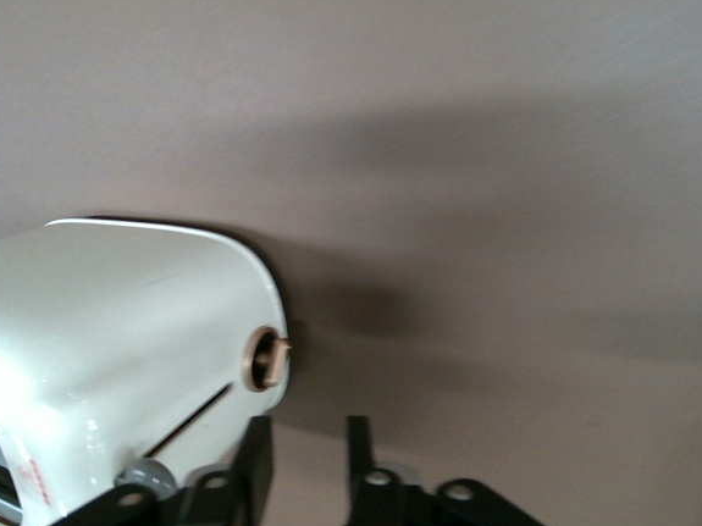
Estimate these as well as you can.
distance camera to the surface at (338, 519): 36.3 cm
sensor-to-surface at (680, 479) distance: 25.0 cm
distance from the surface at (338, 519) to the surface at (679, 225): 30.7 cm
the surface at (117, 283) range from camera: 23.4 cm
far object the surface at (55, 244) vs the surface at (14, 109): the surface at (14, 109)
